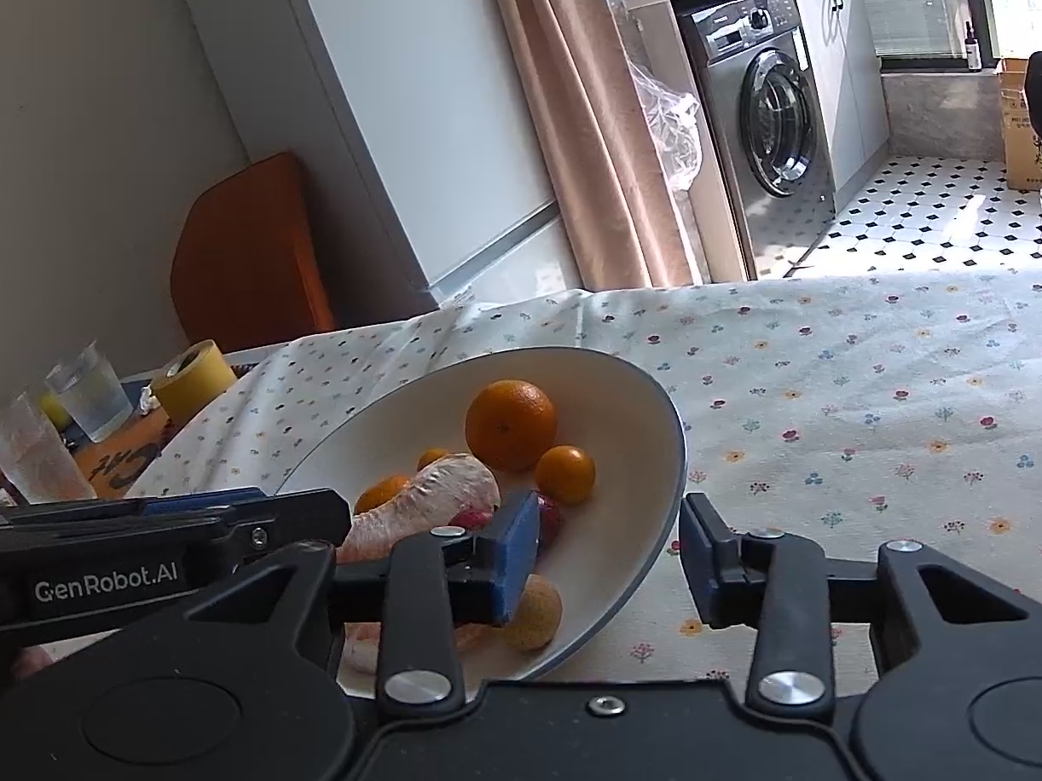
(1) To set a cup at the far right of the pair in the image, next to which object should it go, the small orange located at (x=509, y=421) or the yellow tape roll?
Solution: the small orange
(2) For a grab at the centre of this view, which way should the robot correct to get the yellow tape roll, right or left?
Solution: left
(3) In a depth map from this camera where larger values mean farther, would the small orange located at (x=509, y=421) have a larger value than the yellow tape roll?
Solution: no
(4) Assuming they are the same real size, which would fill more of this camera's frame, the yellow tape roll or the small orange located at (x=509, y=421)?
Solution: the small orange
